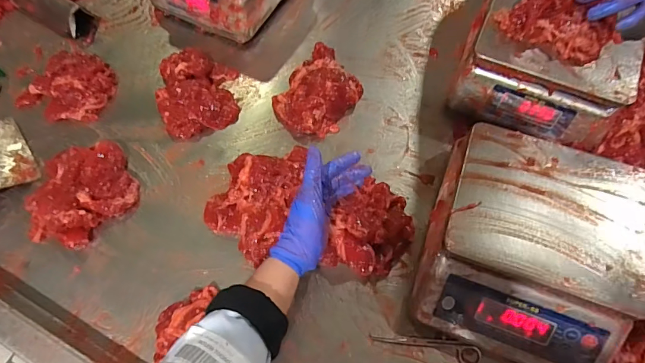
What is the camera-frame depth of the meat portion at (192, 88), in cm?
65.7
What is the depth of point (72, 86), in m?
0.649
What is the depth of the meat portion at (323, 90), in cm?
65.4
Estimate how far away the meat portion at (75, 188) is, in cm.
57.4
